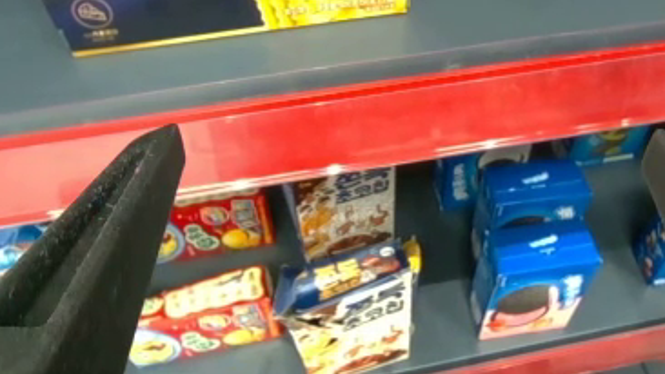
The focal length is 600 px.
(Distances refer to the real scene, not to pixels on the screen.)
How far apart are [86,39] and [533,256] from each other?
15.72 inches

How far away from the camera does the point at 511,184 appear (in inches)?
21.90

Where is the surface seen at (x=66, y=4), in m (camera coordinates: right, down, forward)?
(-0.115, -0.079, 0.261)

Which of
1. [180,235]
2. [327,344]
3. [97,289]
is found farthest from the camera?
[180,235]

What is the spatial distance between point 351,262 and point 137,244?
399mm

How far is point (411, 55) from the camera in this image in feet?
0.888

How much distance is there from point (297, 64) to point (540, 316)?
0.414m

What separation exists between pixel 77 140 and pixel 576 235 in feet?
1.409

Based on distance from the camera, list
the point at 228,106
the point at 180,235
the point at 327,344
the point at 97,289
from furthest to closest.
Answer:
the point at 180,235, the point at 327,344, the point at 228,106, the point at 97,289

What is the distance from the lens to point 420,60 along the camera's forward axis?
0.270 metres

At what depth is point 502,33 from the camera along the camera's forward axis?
0.904 feet

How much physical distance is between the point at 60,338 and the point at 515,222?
1.695 feet

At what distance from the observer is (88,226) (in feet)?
0.320

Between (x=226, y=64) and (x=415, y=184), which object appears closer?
(x=226, y=64)

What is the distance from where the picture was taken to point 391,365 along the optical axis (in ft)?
1.905

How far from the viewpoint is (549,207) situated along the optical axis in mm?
544

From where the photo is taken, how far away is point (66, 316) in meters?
0.081

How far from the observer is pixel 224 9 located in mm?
274

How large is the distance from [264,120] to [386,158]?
61 mm

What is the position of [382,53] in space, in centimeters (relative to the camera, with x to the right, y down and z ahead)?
(2.3, -6.2, 27.2)

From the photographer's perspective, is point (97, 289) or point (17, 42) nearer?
point (97, 289)

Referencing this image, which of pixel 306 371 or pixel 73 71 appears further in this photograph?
pixel 306 371

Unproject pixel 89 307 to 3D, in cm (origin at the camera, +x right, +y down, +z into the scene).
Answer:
(-3.4, 1.7, 8.6)
